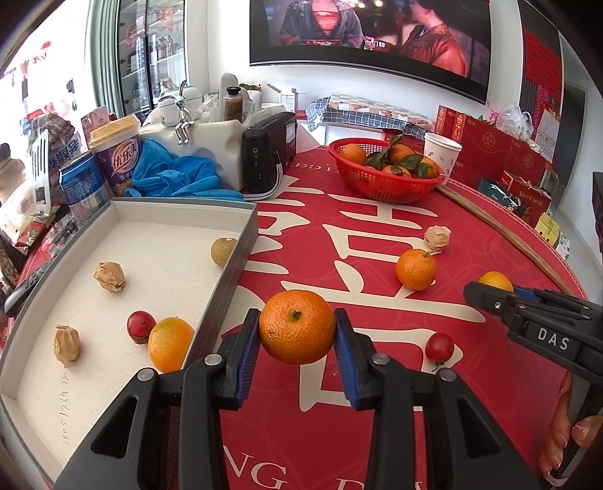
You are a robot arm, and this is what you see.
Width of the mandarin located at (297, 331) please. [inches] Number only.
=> 1.4
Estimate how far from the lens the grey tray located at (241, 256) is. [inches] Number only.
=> 7.0
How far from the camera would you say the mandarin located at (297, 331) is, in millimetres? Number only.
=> 96
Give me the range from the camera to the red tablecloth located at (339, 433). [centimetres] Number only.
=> 10.3
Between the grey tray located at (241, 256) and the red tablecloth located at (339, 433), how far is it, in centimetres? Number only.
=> 14.3
